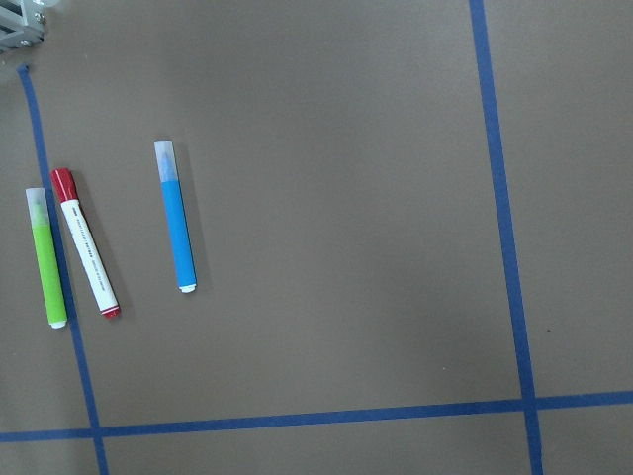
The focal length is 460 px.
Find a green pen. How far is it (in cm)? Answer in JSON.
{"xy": [36, 197], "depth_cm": 42.8}
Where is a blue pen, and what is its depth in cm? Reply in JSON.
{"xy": [174, 210], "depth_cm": 39.7}
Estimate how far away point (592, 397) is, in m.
0.349
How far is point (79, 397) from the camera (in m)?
0.442
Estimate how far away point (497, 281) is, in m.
0.357
